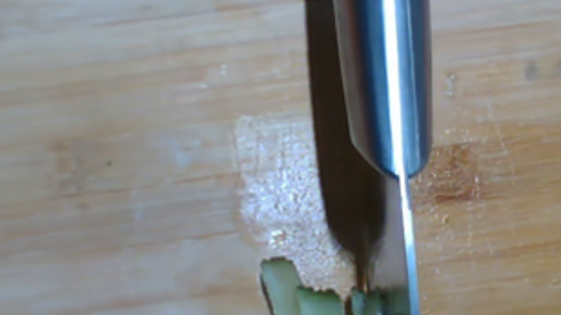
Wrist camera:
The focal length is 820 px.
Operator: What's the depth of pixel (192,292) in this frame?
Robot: The depth is 267 mm.
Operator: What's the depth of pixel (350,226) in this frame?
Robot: The depth is 271 mm.
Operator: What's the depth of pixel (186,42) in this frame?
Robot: The depth is 280 mm.
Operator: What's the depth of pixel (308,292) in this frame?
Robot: The depth is 256 mm.
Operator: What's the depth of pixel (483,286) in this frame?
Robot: The depth is 267 mm.
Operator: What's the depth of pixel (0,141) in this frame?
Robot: The depth is 273 mm.
